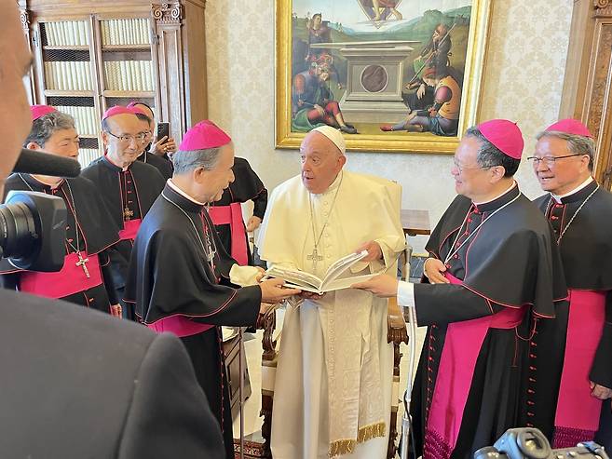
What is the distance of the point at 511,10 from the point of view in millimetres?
4287

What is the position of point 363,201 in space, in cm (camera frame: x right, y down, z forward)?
(29, -14, 229)

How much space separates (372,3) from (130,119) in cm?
278

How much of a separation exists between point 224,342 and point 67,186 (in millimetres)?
1186

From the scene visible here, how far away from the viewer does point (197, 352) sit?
1.95 metres

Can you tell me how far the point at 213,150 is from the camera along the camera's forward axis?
1.84 m

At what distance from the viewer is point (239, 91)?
502cm

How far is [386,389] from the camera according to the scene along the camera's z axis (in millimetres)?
2283

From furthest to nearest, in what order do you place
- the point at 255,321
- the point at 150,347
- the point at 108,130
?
the point at 108,130 → the point at 255,321 → the point at 150,347

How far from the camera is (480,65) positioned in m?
4.38

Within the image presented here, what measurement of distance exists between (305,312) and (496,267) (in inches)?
35.6

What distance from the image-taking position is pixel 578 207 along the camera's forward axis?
210cm

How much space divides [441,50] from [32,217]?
432 centimetres

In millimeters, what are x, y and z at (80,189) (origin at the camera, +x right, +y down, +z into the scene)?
(-1160, -206, 2376)

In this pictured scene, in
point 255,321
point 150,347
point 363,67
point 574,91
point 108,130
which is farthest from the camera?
point 363,67

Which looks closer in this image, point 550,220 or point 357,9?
point 550,220

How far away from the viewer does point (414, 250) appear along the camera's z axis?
4960 mm

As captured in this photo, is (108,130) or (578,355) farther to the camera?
(108,130)

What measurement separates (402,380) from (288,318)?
1.55 m

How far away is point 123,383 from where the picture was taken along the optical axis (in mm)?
449

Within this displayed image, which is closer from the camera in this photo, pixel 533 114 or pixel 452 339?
pixel 452 339

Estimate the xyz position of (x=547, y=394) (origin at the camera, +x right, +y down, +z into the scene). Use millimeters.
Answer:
(1100, 751, 2102)

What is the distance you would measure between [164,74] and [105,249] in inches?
113
